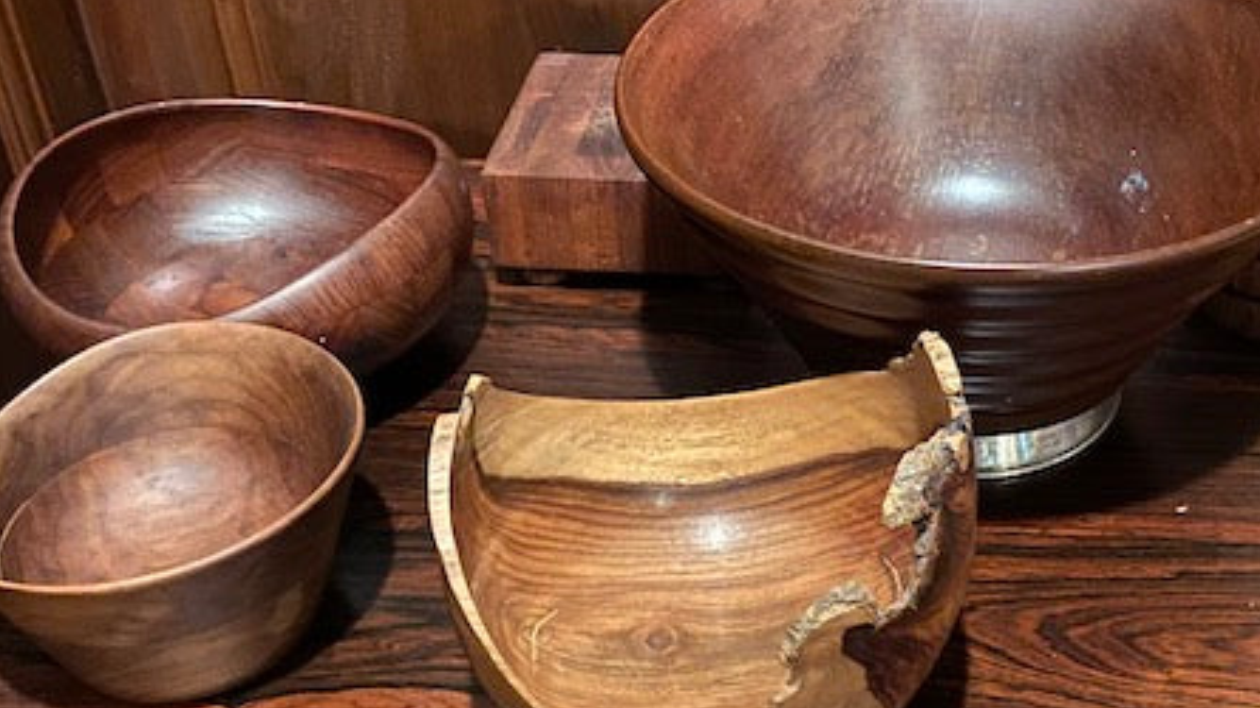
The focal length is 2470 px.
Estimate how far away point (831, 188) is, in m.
0.850
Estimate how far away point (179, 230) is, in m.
0.887
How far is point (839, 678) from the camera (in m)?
0.666
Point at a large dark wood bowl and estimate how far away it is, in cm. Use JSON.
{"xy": [983, 143], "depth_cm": 86.7}
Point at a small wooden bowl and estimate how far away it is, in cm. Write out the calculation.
Pixel: (706, 573)
Edge pixels: (451, 607), (972, 533)
Apparent span = sqrt((972 - 451)**2 + (607 - 533)**2) = 526 px
Physical span ~ 16.1 cm
Distance = focal length * physical span / apparent span = 2470 * 16.1 / 526 = 75.6 cm
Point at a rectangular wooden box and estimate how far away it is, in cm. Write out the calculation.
Pixel: (579, 182)
Edge pixels: (522, 83), (632, 273)
Apparent span = sqrt((632 - 522)**2 + (273 - 83)**2) = 220 px
Physical span ~ 7.9 cm
Distance = focal length * physical span / apparent span = 2470 * 7.9 / 220 = 88.7 cm
